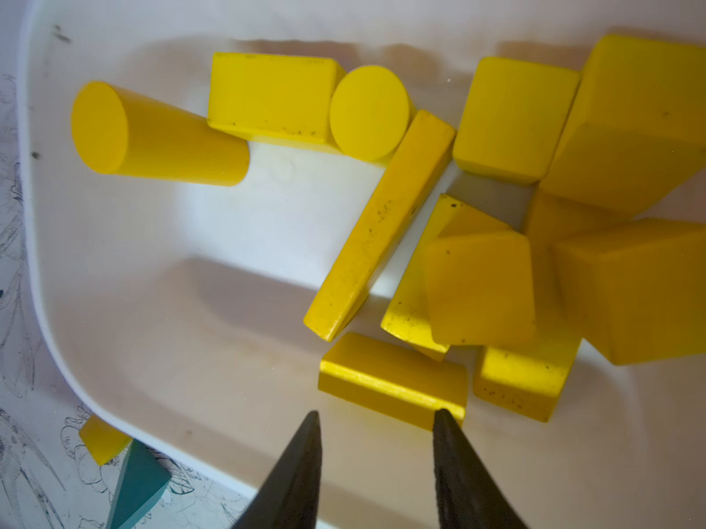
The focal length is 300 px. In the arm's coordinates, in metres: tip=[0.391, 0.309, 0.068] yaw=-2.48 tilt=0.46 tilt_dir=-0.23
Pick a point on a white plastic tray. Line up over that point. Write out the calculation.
White plastic tray: pixel (176, 274)
Where the gripper would land: (396, 391)
Error right in the image ≈ -0.137 m
Error up in the image ≈ 0.033 m
Image right, in the arm's axes = (cos(yaw), sin(yaw)) = (cos(-2.48), sin(-2.48)) = (-0.789, -0.614)
Image up, in the arm's axes = (-sin(yaw), cos(yaw)) = (0.614, -0.789)
Move = error right · image right + error up · image up = -0.137 · (-0.789, -0.614) + 0.033 · (0.614, -0.789) = (0.128, 0.058) m
New position = tip + move = (0.391, 0.309) + (0.128, 0.058) = (0.519, 0.367) m
Length of the move = √(0.128² + 0.058²) = 0.141 m
Lined up to begin with (within 0.02 m)? 0.141 ≥ 0.02, so no
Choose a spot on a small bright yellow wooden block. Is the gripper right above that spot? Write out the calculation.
Small bright yellow wooden block: pixel (373, 373)
Where the gripper would land: (396, 391)
Error right in the image ≈ -0.010 m
Error up in the image ≈ 0.005 m
Image right, in the arm's axes = (cos(yaw), sin(yaw)) = (cos(-2.48), sin(-2.48)) = (-0.789, -0.614)
Image up, in the arm's axes = (-sin(yaw), cos(yaw)) = (0.614, -0.789)
Move = error right · image right + error up · image up = -0.010 · (-0.789, -0.614) + 0.005 · (0.614, -0.789) = (0.011, 0.002) m
New position = tip + move = (0.391, 0.309) + (0.011, 0.002) = (0.402, 0.311) m
Length of the move = √(0.011² + 0.002²) = 0.011 m
Lined up (within 0.02 m)? 0.011 < 0.02, so yes
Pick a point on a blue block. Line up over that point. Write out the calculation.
Blue block: pixel (144, 478)
Where the gripper would land: (396, 391)
Error right in the image ≈ -0.186 m
Error up in the image ≈ -0.105 m
Image right, in the arm's axes = (cos(yaw), sin(yaw)) = (cos(-2.48), sin(-2.48)) = (-0.789, -0.614)
Image up, in the arm's axes = (-sin(yaw), cos(yaw)) = (0.614, -0.789)
Move = error right · image right + error up · image up = -0.186 · (-0.789, -0.614) + (-0.105) · (0.614, -0.789) = (0.082, 0.197) m
New position = tip + move = (0.391, 0.309) + (0.082, 0.197) = (0.473, 0.506) m
Length of the move = √(0.082² + 0.197²) = 0.213 m
Lined up to begin with (within 0.02 m)? 0.213 ≥ 0.02, so no
